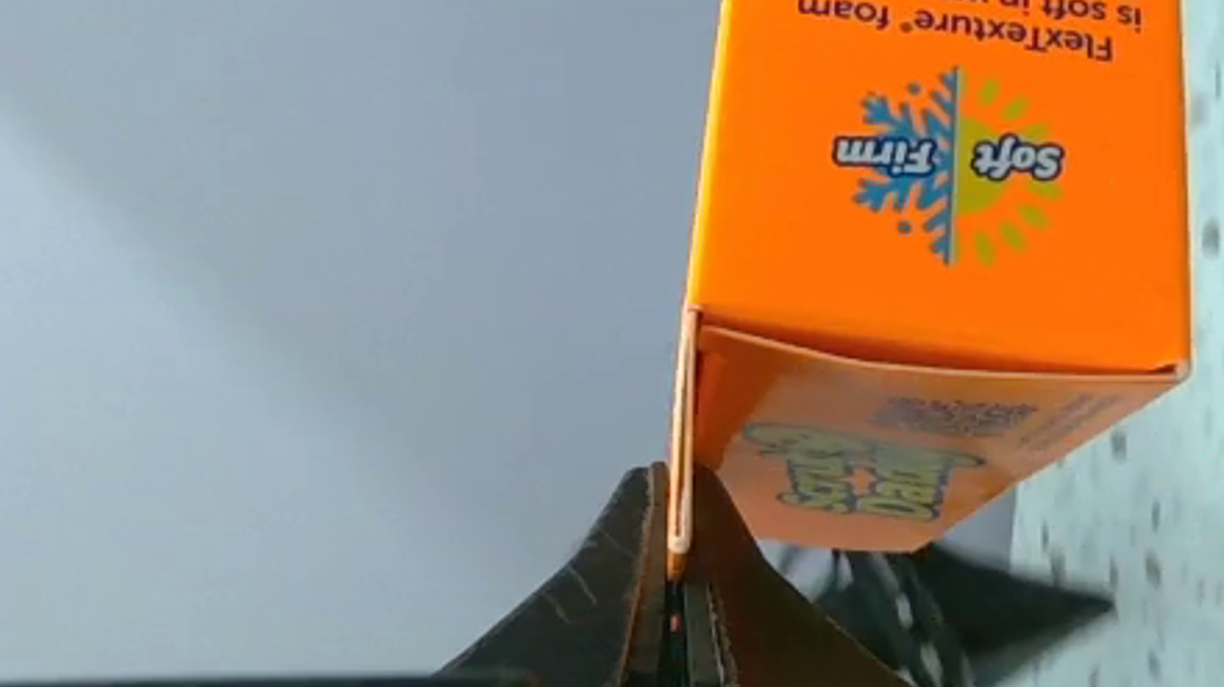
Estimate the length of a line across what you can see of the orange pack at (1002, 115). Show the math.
Real size ≈ 4.5 cm
Endpoints: (710, 115), (1180, 115)
Size in the image = 1180 - 710 = 470 px
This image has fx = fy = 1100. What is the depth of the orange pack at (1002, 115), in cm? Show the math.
Distance from the camera = focal length * real size / size in the image = 1100 * 4.5 / 470 = 10.5 cm
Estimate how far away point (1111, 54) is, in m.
0.106
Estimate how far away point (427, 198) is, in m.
0.823
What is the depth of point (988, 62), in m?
0.106
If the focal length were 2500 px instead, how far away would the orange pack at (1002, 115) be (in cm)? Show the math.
Distance from the camera = focal length * real size / size in the image = 2500 * 4.5 / 470 = 23.9 cm
